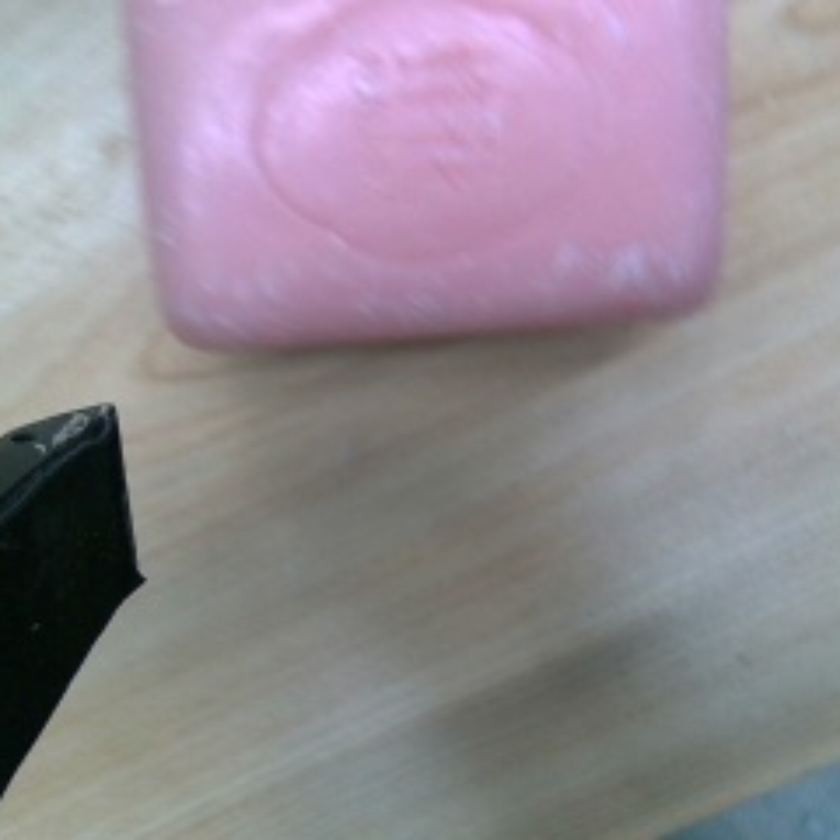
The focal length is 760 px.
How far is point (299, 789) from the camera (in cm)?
15.1
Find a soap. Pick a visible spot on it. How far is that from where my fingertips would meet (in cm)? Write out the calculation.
Where the fingertips would meet: pixel (496, 463), depth ~ 11.2 cm
Soap: pixel (428, 166), depth ~ 9.6 cm
Forward = object depth - fingertip depth = 9.6 - 11.2 = -1.6 cm
Right of the fingertips ~ -1.0 cm
Down from the fingertips ~ -3.9 cm
Straight-line distance = sqrt(forward**2 + right**2 + down**2) = sqrt((-1.6)**2 + (-1.0)**2 + (-3.9)**2) = 4.3 cm
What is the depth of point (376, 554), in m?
0.138
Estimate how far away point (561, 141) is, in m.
0.095
